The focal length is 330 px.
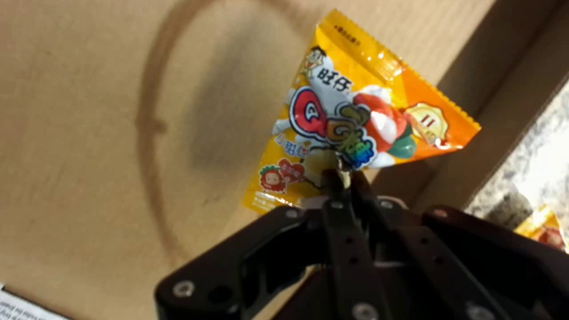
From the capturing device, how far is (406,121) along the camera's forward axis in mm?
137

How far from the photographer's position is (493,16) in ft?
0.622

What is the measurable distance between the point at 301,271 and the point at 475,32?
6.78 inches

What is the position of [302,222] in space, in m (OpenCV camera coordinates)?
(0.006, 0.022, 0.120)

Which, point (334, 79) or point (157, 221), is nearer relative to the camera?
point (334, 79)

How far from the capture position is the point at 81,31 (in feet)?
0.644

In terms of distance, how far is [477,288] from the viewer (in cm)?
7.6

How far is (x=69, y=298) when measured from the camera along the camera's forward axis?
251 mm

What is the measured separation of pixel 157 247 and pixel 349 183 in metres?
0.157

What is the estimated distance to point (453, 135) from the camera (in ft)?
0.450

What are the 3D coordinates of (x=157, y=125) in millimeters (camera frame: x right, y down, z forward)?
(-84, -23, 212)

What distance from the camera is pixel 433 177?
8.58 inches

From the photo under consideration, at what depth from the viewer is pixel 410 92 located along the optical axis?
13.3cm

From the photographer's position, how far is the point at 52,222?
232 millimetres

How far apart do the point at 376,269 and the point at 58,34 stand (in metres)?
0.221

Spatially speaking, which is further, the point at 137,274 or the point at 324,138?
the point at 137,274

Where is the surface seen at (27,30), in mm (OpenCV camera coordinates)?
(-156, -79, 197)

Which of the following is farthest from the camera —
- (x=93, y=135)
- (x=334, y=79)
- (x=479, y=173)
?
(x=93, y=135)

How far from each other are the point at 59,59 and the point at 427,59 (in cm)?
22.5

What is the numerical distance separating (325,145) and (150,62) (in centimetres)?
12.5

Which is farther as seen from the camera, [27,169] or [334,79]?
[27,169]

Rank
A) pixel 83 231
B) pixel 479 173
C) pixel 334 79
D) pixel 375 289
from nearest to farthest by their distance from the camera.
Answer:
pixel 375 289, pixel 334 79, pixel 479 173, pixel 83 231

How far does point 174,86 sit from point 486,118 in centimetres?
19.4
